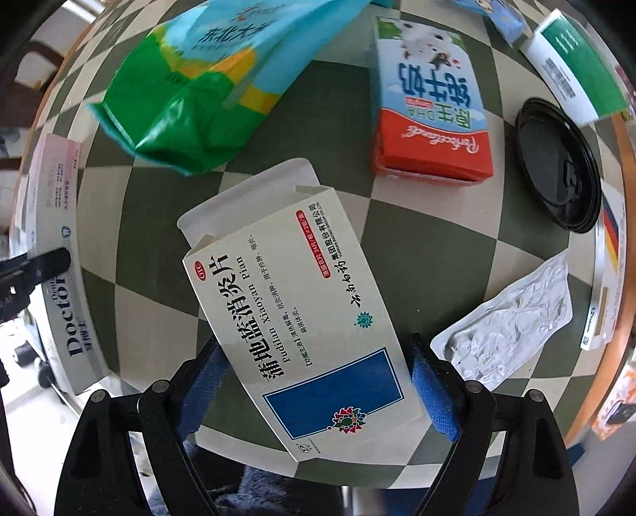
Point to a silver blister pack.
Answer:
(505, 322)

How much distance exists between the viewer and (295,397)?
10.1 centimetres

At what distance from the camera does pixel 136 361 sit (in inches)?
6.60

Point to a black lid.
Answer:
[557, 162]

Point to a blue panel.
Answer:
(336, 395)

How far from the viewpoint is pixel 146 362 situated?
6.55 inches
